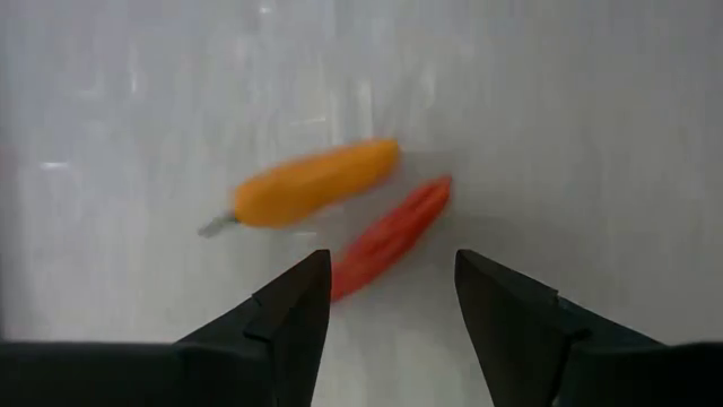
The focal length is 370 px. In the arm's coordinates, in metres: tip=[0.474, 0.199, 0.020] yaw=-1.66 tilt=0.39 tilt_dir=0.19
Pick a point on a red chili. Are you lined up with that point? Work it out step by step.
Red chili: at (389, 236)
Where the gripper would land: (399, 266)
Gap right in the picture ≈ -0.003 m
Gap up in the picture ≈ 0.010 m
Picture right, in the arm's axes = (cos(yaw), sin(yaw)) = (cos(-1.66), sin(-1.66)) = (-0.089, -0.996)
Picture up, in the arm's axes = (-sin(yaw), cos(yaw)) = (0.996, -0.089)
Move = gap right × picture right + gap up × picture up = -0.003 × (-0.089, -0.996) + 0.010 × (0.996, -0.089) = (0.010, 0.002) m
Target = tip + move = (0.474, 0.199) + (0.010, 0.002) = (0.484, 0.201) m
Distance to move = √(0.010² + 0.002²) = 0.010 m
Lined up (within 0.02 m)? 0.010 < 0.02, so yes
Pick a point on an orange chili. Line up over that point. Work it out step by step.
Orange chili: at (311, 185)
Where the gripper would land: (399, 266)
Gap right in the picture ≈ -0.027 m
Gap up in the picture ≈ 0.026 m
Picture right, in the arm's axes = (cos(yaw), sin(yaw)) = (cos(-1.66), sin(-1.66)) = (-0.089, -0.996)
Picture up, in the arm's axes = (-sin(yaw), cos(yaw)) = (0.996, -0.089)
Move = gap right × picture right + gap up × picture up = -0.027 × (-0.089, -0.996) + 0.026 × (0.996, -0.089) = (0.028, 0.025) m
Target = tip + move = (0.474, 0.199) + (0.028, 0.025) = (0.502, 0.224) m
Distance to move = √(0.028² + 0.025²) = 0.038 m
Lined up before the move (within 0.02 m)? 0.038 ≥ 0.02, so no
